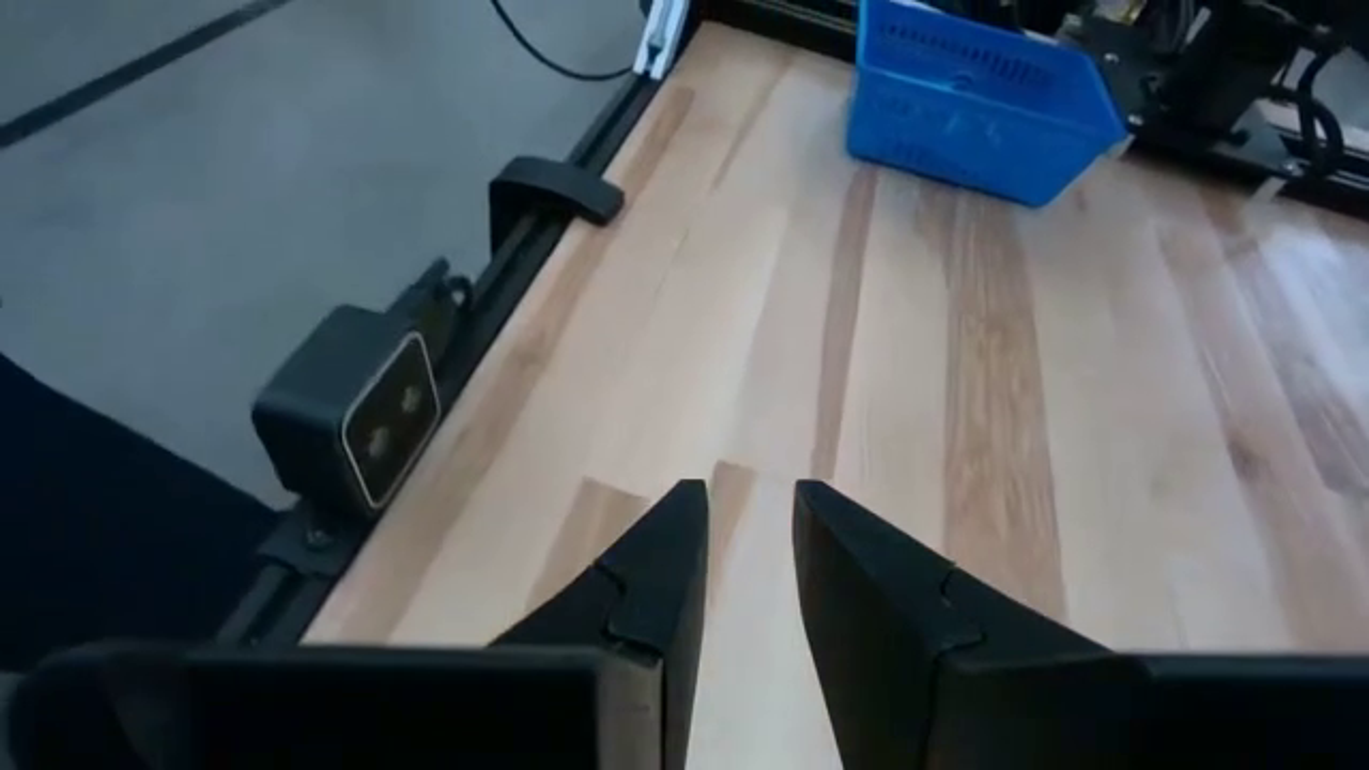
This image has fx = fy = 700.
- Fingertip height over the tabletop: 11.8 centimetres
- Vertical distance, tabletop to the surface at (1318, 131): 4.0 centimetres
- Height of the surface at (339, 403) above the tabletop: 5.4 centimetres
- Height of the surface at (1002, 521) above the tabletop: 0.0 centimetres
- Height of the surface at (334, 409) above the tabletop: 5.3 centimetres
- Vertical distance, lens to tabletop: 21.0 centimetres
